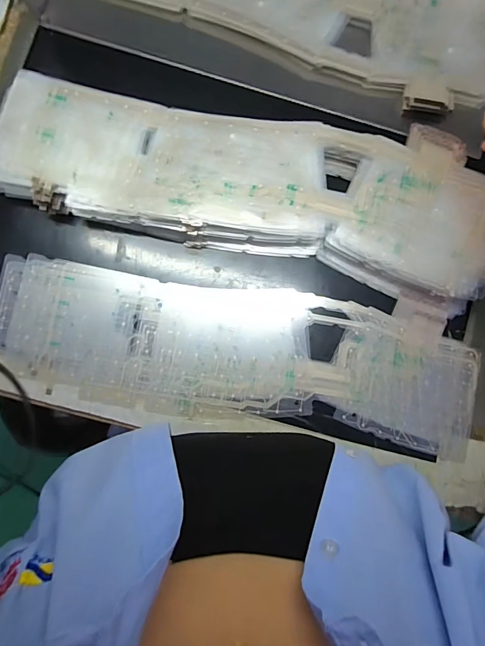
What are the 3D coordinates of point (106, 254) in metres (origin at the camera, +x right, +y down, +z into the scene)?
(-0.130, -0.066, 0.382)

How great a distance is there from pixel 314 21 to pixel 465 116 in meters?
0.185

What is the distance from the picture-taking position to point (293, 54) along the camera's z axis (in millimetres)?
402

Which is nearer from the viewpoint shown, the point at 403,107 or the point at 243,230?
the point at 243,230

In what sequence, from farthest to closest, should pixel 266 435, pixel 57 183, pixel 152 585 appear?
pixel 57 183
pixel 266 435
pixel 152 585

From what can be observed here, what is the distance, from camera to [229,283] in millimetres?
386

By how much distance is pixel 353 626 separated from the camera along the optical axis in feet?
0.552

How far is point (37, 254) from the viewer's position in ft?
1.244

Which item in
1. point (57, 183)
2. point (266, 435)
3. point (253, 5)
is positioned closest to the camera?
point (266, 435)

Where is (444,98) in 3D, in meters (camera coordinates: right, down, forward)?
(0.207, -0.231, 0.401)

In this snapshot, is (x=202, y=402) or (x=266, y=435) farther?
(x=202, y=402)

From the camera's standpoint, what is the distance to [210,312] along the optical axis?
1.244 feet

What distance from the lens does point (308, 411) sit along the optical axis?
1.229ft

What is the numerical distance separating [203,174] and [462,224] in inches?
9.64

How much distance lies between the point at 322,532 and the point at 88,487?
15.2 centimetres

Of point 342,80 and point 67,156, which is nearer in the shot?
point 67,156

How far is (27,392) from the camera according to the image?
36.6 centimetres

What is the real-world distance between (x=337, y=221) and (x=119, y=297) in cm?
21.7

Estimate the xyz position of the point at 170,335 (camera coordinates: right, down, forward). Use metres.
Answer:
(-0.068, 0.012, 0.374)

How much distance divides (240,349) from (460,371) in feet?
0.723

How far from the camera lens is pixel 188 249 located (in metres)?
0.387

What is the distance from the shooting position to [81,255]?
1.249 feet

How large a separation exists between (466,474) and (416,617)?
22.8cm
